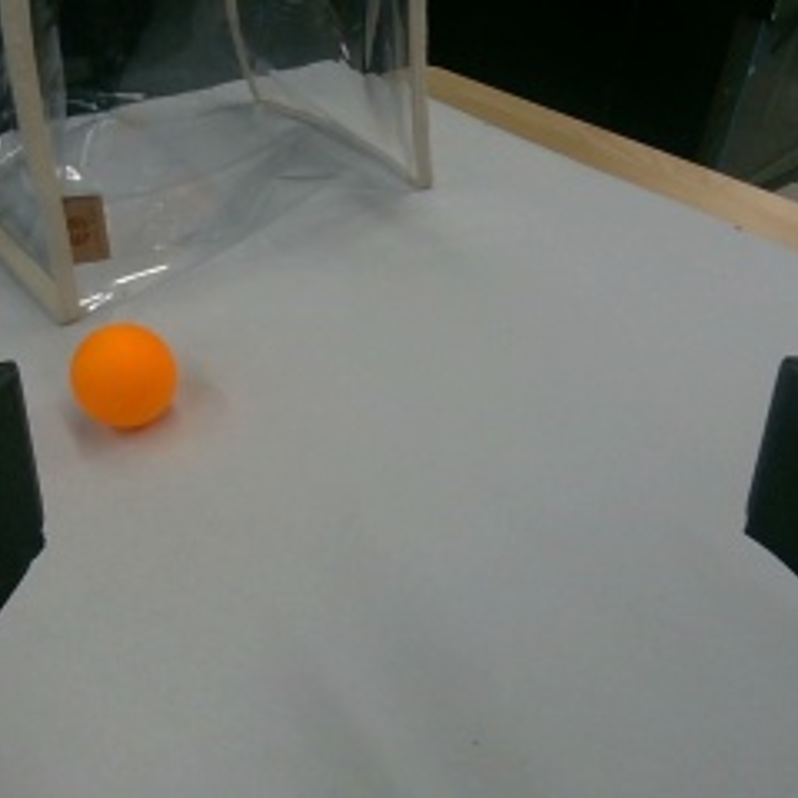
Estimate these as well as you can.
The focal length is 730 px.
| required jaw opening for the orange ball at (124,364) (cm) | 3.8 |
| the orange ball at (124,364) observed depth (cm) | 26.8 |
